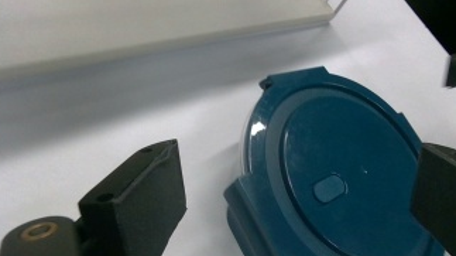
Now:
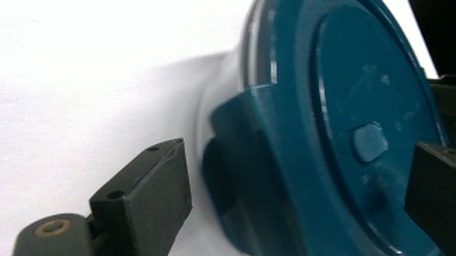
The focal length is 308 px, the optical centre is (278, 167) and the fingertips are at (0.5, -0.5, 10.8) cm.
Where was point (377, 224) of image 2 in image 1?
[336, 241]
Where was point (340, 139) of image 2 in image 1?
[306, 194]
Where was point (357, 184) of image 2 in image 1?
[318, 217]
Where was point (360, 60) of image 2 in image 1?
[326, 130]
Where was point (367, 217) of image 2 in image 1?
[327, 237]
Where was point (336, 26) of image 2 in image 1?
[305, 112]
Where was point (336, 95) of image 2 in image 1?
[299, 164]
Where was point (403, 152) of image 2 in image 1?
[366, 188]
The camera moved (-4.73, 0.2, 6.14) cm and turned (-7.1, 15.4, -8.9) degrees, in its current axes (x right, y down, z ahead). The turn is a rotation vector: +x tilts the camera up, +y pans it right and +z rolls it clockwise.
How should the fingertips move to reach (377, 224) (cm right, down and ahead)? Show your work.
In image 1: (336, 241)
Lens distortion: small
With the camera's turn undone = (336, 241) rotated by (7.1, -15.4, 8.9) degrees = (244, 202)
Shift in x = 244 - 377 = -133 px
Pixels from centre = 244 - 278 = -34 px
Depth = (focal length * move right - pixels from centre * move ahead) / shift = (308 * (-4.73) - (-34) * 6.14) / (-133) = (-1456.84 - (-208.76)) / (-133) = -1248.08 / (-133) = 9.4 cm
Right of the camera = (x - centre x) * depth / focal length = (377 - 278) * 9.4 / 308 = 3.0 cm
Down from the camera = (y - centre y) * depth / focal length = (224 - 167) * 9.4 / 308 = 1.7 cm
From the fingertips = (right, down, depth) - fingertips = (3.0, 1.7, 9.4) - (0.5, -0.5, 10.8) = (2.5, 2.2, -1.4) cm
Between the fingers? maybe
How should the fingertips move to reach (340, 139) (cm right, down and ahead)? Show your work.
In image 1: (306, 194)
Lens distortion: small
With the camera's turn undone = (306, 194) rotated by (7.1, -15.4, 8.9) degrees = (221, 153)
Shift in x = 221 - 340 = -119 px
Pixels from centre = 221 - 278 = -57 px
Depth = (focal length * move right - pixels from centre * move ahead) / shift = (308 * (-4.73) - (-57) * 6.14) / (-119) = (-1456.84 - (-349.98)) / (-119) = -1106.86 / (-119) = 9.3 cm
Right of the camera = (x - centre x) * depth / focal length = (340 - 278) * 9.3 / 308 = 1.9 cm
Down from the camera = (y - centre y) * depth / focal length = (139 - 167) * 9.3 / 308 = -0.8 cm
From the fingertips = (right, down, depth) - fingertips = (1.9, -0.8, 9.3) - (0.5, -0.5, 10.8) = (1.4, -0.3, -1.5) cm
Between the fingers? yes
